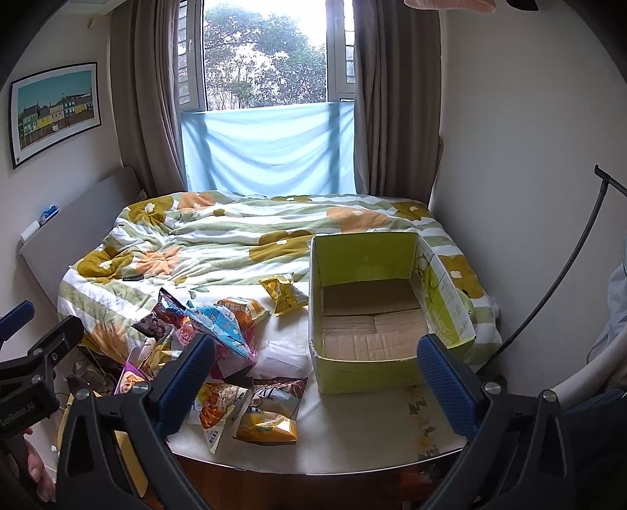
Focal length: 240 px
**whether the point at (382, 250) is farther from the viewer than the point at (352, 85)
(Y/N)**
N

**Is the distance from the camera to the point at (506, 175) greater than the distance to the point at (391, 449)? (Y/N)**
Y

**Which is closer to the camera if you compare the point at (249, 130) and the point at (227, 450)?**
point at (227, 450)

**How far is the point at (314, 103) from where the picture was taken? Use cm. Leave out the unit.**
130.8

